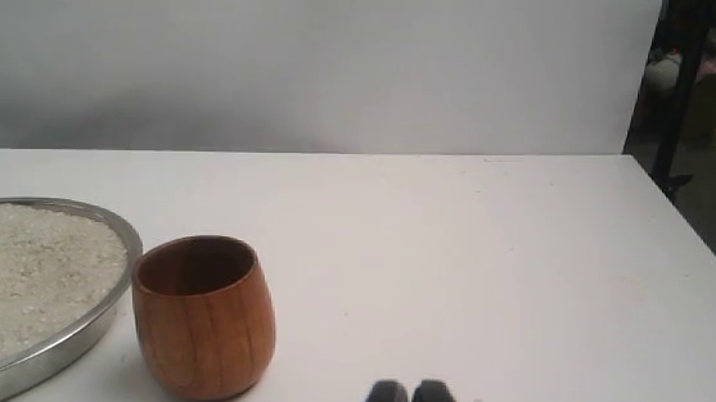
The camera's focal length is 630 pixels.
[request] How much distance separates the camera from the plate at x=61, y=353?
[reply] In this image, the depth of the plate at x=61, y=353 is roughly 36.4 cm.
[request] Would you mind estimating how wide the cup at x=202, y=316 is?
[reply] A grasp on the cup at x=202, y=316 requires a jaw opening of about 7.1 cm.
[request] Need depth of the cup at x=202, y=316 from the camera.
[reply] As far as I can tell, the cup at x=202, y=316 is 32.5 cm from the camera.
